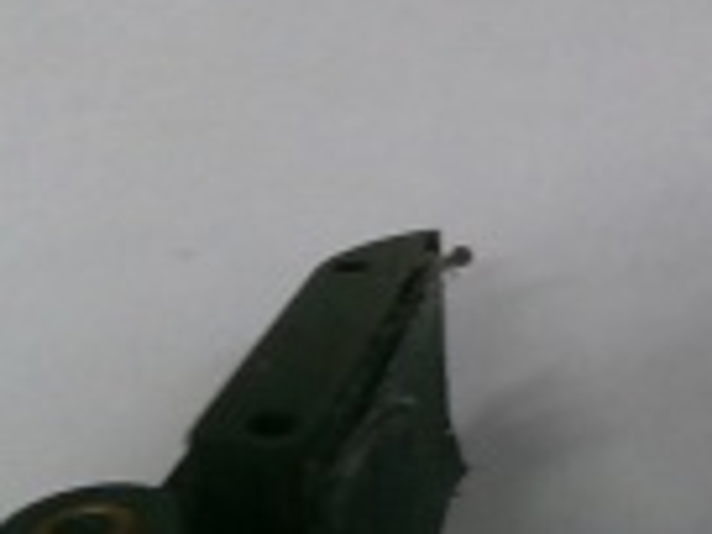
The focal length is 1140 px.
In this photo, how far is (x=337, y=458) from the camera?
0.237 ft

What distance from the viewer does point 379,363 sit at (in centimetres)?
8.2

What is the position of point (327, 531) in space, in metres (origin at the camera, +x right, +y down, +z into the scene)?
(-0.001, 0.015, 0.069)

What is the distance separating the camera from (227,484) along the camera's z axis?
7.0cm

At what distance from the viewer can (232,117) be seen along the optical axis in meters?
0.138

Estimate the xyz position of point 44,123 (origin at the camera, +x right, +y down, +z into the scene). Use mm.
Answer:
(-34, -16, 142)

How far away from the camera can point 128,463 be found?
119 millimetres

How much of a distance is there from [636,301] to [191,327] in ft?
0.151

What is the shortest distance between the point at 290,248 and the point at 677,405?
45mm

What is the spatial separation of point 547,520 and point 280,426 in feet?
0.143

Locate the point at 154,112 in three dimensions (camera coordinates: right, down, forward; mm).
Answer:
(-22, -18, 141)

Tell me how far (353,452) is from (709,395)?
0.051 metres

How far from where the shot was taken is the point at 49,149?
14.0cm

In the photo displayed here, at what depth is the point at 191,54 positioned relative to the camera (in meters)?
0.144

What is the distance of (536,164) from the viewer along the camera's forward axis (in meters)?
0.127

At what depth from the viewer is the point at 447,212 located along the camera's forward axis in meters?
0.127

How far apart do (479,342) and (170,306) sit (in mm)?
33

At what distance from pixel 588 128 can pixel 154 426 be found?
56 mm
